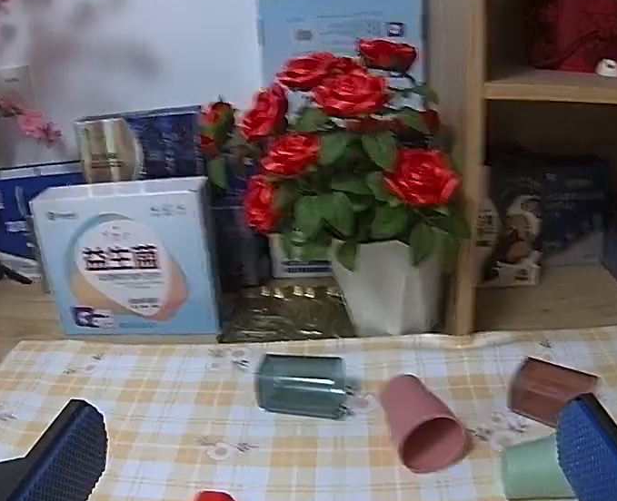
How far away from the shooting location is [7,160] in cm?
106.9

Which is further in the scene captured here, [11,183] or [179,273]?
[11,183]

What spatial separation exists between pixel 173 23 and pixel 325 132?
52.8 cm

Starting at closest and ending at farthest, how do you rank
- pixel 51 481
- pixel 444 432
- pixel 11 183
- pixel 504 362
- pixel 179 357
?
1. pixel 51 481
2. pixel 444 432
3. pixel 504 362
4. pixel 179 357
5. pixel 11 183

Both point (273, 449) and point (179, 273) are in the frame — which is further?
point (179, 273)

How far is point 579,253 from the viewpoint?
0.99 metres

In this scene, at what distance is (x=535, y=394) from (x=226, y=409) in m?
0.36

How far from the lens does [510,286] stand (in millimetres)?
942

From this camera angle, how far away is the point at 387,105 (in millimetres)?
569

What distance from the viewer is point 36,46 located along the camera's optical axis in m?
0.97

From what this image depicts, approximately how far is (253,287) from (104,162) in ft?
1.11

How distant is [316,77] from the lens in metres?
0.62

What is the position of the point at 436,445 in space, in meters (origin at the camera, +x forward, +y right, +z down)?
(0.564, 0.136, 0.209)

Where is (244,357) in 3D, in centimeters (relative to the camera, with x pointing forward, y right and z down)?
(75.4, -8.7, 14.6)

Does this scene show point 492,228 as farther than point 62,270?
Yes

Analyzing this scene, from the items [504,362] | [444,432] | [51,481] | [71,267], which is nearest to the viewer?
[51,481]

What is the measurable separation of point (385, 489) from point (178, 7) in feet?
2.81

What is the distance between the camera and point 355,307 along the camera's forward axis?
776mm

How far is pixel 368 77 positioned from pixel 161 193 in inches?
14.03

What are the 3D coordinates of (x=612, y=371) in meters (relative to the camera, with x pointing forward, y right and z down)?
(0.654, 0.403, 0.164)

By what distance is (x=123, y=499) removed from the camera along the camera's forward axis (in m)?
0.52

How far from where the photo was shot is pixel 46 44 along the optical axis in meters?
0.97

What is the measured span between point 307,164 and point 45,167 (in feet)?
2.24
